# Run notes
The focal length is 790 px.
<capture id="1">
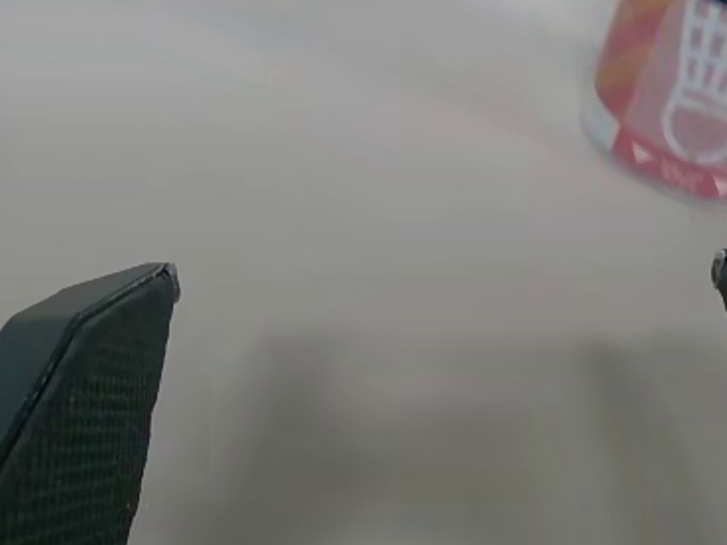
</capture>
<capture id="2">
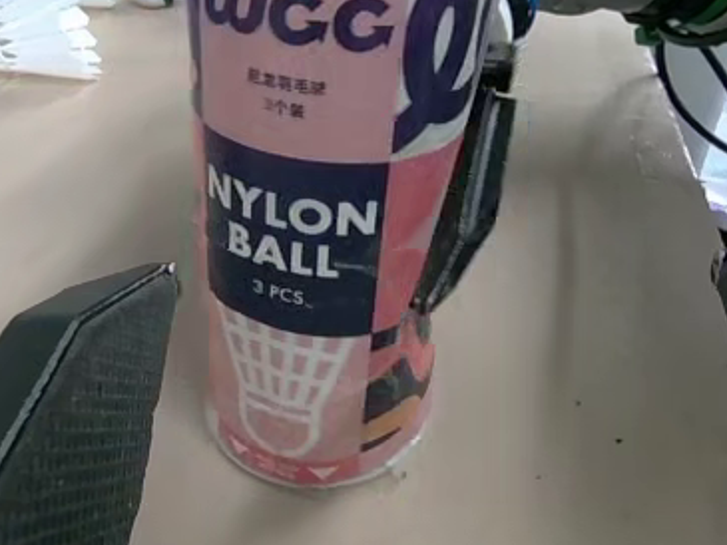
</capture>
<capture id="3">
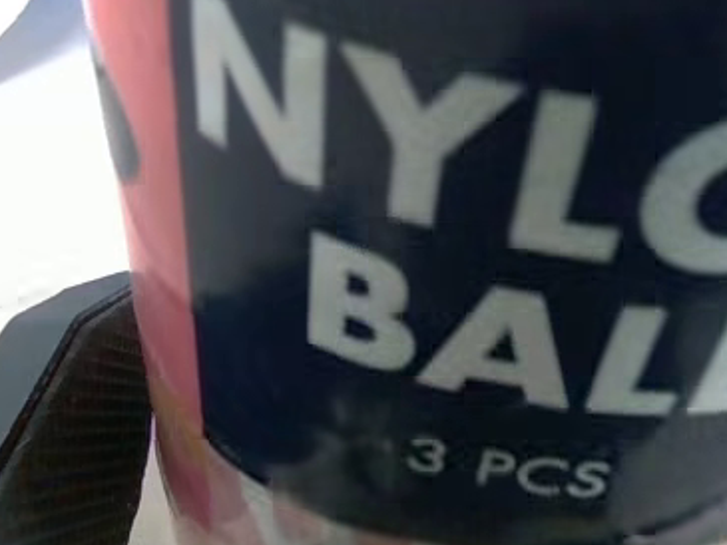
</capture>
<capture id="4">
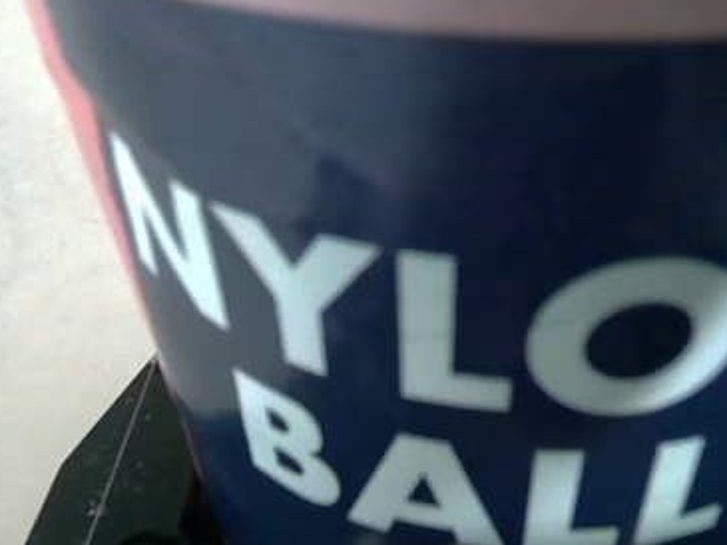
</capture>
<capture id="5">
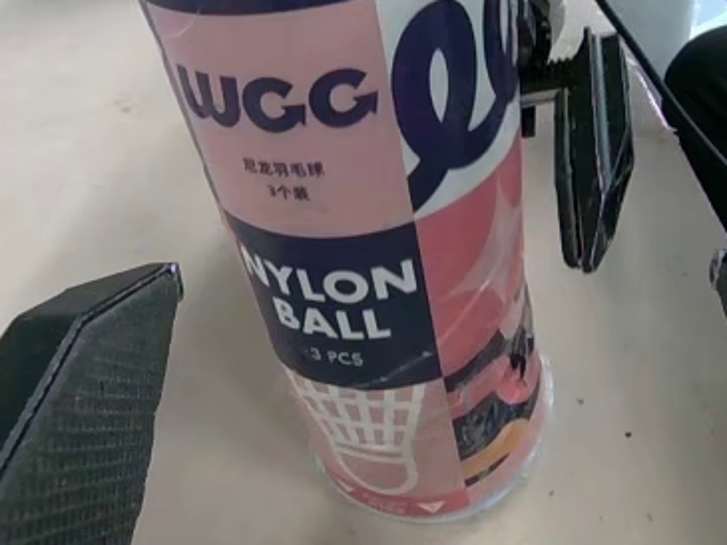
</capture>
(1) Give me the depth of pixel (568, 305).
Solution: ~243 millimeters
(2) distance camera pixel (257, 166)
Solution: ~129 millimeters
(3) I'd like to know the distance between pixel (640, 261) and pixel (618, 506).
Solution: ~93 millimeters
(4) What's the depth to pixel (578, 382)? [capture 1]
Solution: ~140 millimeters
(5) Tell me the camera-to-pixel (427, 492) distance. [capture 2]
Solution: ~197 millimeters
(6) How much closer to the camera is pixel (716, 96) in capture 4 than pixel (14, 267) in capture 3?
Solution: 109 millimeters
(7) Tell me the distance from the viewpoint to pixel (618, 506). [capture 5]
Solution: ~189 millimeters
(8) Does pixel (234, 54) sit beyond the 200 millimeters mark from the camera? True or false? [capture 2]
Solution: false
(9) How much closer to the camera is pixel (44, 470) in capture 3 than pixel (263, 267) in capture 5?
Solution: 84 millimeters
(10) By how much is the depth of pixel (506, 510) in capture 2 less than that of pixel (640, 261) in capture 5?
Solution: 61 millimeters
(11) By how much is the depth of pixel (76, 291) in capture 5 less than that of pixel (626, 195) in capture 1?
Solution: 104 millimeters
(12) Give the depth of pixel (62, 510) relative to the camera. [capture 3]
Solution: ~67 millimeters
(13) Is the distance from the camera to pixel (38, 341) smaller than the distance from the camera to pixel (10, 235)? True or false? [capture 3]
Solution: true
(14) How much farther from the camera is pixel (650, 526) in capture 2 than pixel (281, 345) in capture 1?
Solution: 49 millimeters
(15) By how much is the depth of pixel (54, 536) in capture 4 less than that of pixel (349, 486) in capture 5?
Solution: 134 millimeters
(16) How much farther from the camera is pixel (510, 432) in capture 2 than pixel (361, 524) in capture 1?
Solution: 94 millimeters
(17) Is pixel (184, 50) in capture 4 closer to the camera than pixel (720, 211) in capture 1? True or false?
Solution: true
